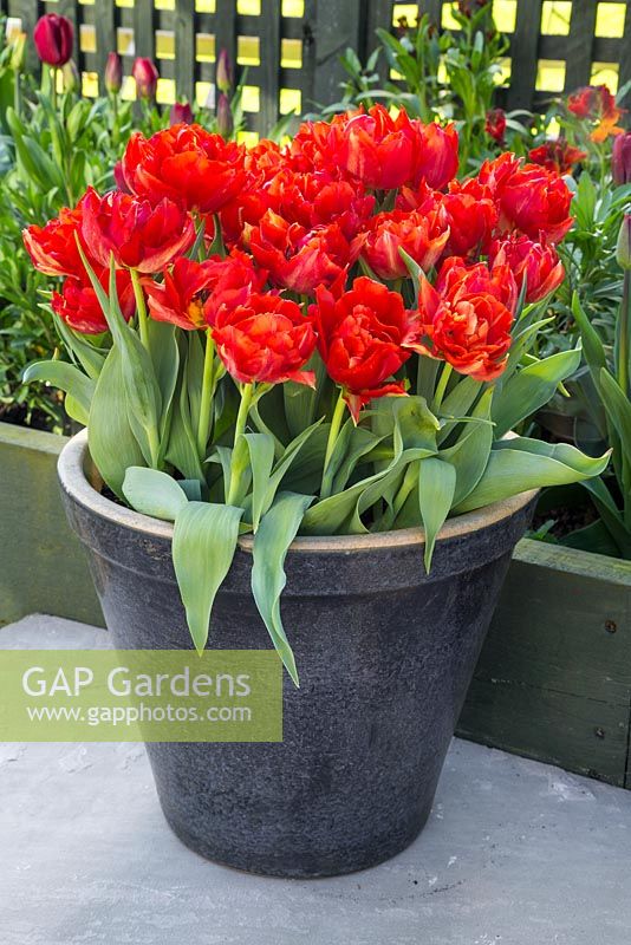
**Tell me the distance between the camera and the tulip stem at 206,396. Answer in m. Round it.**
1.4 m.

**How far is the large ceramic planter at 346,678 from me, looking through this camera? Answer in m. Round it.**
1.5 m.

**what is distance of the green tulip leaf at 273,566 to the camera
Answer in m. Round it.**
1.4 m.

**For the log: distance between the spot at pixel 84,750 and the pot rim at 301,543? Answer in m. Round it.**
0.5 m.

**Not the pixel distance, the real one: how far is the spot at pixel 466,773 from the tulip stem at 206,396? Answer in m. Round it.**
0.5 m.

